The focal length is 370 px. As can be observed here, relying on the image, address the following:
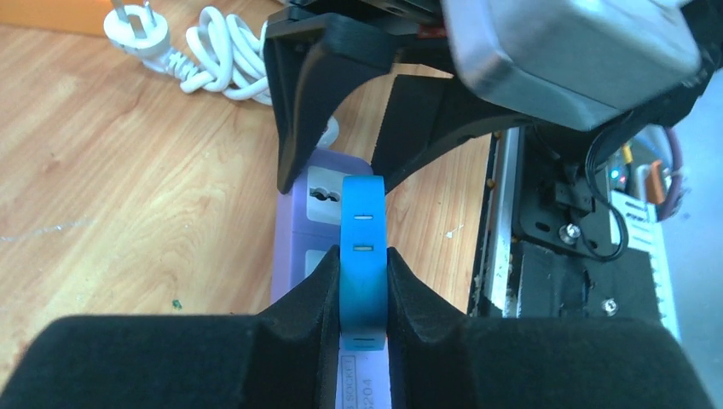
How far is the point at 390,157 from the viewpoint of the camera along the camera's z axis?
0.672 ft

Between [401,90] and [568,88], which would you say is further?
[401,90]

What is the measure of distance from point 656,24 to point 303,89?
0.101 m

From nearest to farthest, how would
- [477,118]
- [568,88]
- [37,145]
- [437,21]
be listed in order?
1. [568,88]
2. [437,21]
3. [477,118]
4. [37,145]

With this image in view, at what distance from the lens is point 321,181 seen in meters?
0.197

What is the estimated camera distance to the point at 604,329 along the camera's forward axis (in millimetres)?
34

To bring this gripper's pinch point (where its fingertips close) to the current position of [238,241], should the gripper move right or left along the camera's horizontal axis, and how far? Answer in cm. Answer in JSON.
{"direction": "left", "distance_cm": 7.5}

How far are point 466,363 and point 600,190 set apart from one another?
29.4cm

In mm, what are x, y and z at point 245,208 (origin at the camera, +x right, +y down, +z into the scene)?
(-75, 0, 225)

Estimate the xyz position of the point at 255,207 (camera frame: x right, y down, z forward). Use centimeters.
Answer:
(-6.9, -0.1, 22.7)

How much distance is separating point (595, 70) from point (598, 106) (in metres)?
0.013

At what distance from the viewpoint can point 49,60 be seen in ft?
0.827

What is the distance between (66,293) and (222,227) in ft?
0.267

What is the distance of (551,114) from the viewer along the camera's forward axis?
0.263 feet

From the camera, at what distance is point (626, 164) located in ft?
1.012

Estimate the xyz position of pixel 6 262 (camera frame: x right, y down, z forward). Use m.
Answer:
(-0.184, 0.027, 0.186)

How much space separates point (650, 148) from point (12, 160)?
473 mm

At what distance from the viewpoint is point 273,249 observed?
0.216 m

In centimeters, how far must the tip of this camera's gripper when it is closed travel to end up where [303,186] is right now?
6.2

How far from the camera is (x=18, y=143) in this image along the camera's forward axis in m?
0.218

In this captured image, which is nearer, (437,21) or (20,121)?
(437,21)

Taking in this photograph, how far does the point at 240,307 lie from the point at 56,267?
0.097 m

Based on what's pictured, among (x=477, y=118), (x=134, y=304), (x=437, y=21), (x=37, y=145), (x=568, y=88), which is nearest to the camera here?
(x=568, y=88)

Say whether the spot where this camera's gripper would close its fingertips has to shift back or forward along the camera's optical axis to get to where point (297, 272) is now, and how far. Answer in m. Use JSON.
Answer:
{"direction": "forward", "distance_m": 0.020}

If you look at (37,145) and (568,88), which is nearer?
(568,88)

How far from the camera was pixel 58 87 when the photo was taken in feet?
0.795

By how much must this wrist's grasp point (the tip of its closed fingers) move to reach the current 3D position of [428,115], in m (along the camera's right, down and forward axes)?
(0.030, -0.064, 0.031)
